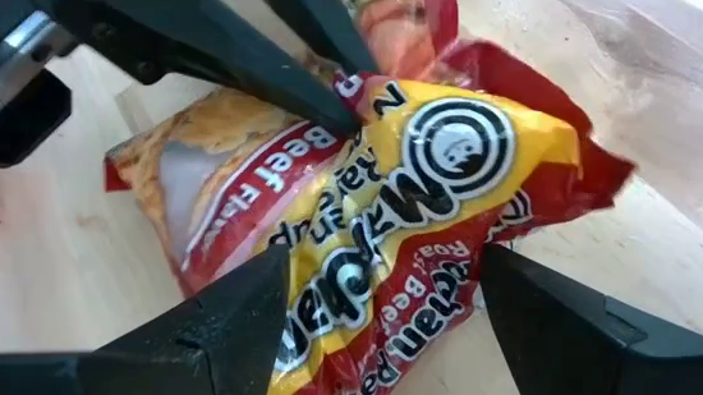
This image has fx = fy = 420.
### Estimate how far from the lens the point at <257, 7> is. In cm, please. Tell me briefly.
Looking through the camera, the point at <257, 7> is about 18.3 centimeters away.

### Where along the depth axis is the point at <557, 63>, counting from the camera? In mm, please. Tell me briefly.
The point at <557, 63> appears at a camera distance of 141 millimeters.

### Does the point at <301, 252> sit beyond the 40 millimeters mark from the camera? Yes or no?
yes

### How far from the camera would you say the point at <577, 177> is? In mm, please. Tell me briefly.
Measured from the camera, the point at <577, 177> is 84 millimeters away.

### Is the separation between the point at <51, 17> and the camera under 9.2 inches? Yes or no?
yes

